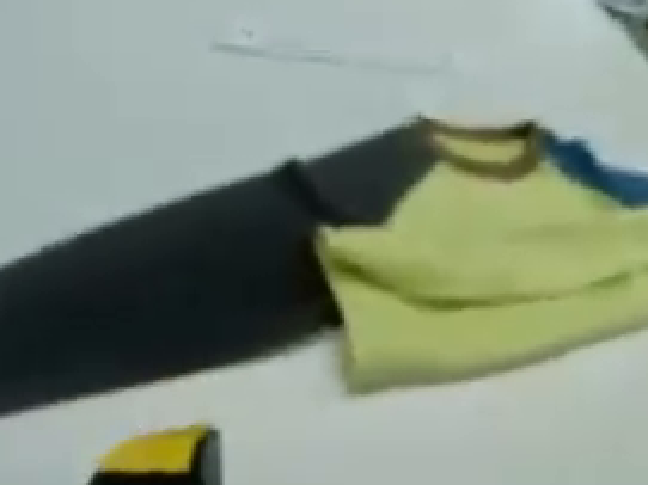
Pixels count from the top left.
- the depth at the dark grey sleeve seen at (115, 318)?
- The camera is 29.1 centimeters from the dark grey sleeve seen at (115, 318).
- Which lies at the greater depth: the garment seen at (450, 271) or the thin pale strip seen at (331, 48)?
- The thin pale strip is deeper.
- Is the spot at pixel (414, 170) at a shallower depth than the spot at pixel (390, 390)? Write 1 for yes and 0 for no.
- 0
- For this image, determine the depth of the spot at pixel (130, 481).
- It's about 8.6 centimeters away.
- I want to know how far the spot at pixel (355, 455) is from the camera.
- It's roughly 26.5 centimeters from the lens.
- The spot at pixel (481, 213) closer than 70 centimeters to the lens? Write 1 for yes and 0 for no.
- 1
